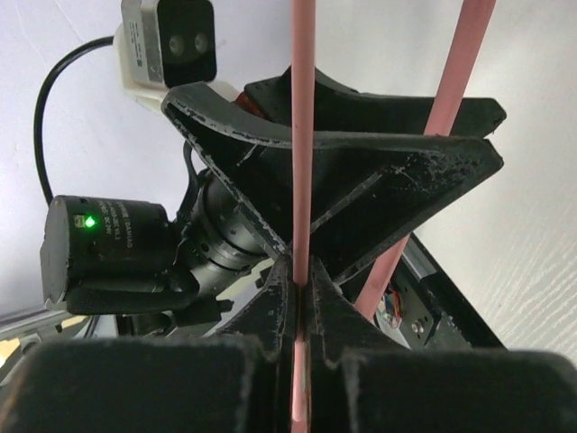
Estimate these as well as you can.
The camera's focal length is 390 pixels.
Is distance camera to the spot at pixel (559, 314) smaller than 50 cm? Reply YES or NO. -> YES
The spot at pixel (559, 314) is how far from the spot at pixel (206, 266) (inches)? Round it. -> 9 in
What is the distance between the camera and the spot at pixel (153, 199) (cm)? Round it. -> 67 cm
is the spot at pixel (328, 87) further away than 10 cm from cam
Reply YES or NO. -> YES
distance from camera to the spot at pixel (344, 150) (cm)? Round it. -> 14 cm
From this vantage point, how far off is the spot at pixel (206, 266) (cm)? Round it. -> 24 cm
